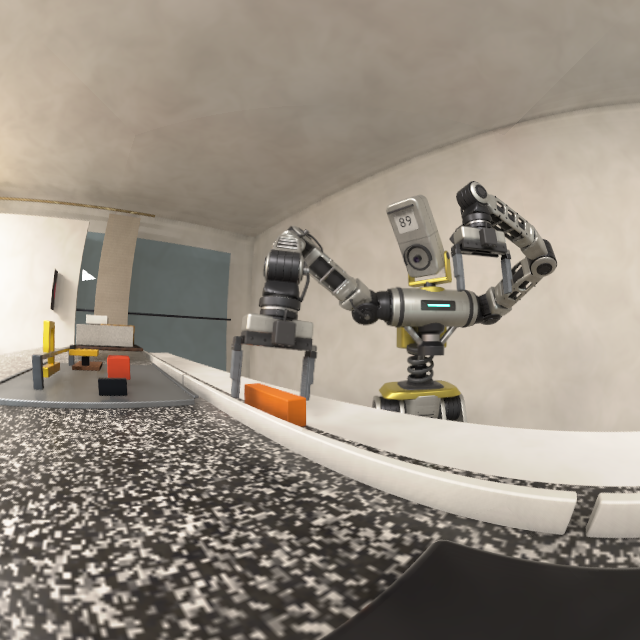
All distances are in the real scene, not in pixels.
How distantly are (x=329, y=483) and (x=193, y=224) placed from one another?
4422 millimetres

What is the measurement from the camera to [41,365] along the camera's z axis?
296 mm

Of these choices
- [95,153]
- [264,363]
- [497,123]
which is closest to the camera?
[497,123]

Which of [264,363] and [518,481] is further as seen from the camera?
[264,363]

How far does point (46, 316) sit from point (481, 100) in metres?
4.71

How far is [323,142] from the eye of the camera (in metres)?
2.13

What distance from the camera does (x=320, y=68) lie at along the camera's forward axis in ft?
4.20

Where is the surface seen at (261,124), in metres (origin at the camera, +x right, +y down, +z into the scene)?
(-0.491, -1.641, 1.852)

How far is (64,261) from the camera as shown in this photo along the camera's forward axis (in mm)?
2175

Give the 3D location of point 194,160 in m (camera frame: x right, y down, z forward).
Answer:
(-1.273, -1.618, 2.244)

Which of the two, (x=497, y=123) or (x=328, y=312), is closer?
(x=497, y=123)

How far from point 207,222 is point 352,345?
9.549 ft

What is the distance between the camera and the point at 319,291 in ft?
10.46

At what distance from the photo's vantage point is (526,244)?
521 mm

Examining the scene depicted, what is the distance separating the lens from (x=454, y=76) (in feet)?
3.89

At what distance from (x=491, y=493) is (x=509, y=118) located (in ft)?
8.64

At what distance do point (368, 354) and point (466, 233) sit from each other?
219.6 centimetres

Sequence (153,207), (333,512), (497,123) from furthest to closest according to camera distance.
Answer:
(153,207)
(497,123)
(333,512)

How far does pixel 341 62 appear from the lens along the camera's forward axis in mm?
1221

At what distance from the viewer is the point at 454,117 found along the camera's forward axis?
1606mm

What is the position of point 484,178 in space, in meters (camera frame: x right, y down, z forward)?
(1.350, -1.161, 1.752)

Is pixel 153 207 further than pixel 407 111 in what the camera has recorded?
Yes

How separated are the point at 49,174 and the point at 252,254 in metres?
3.47
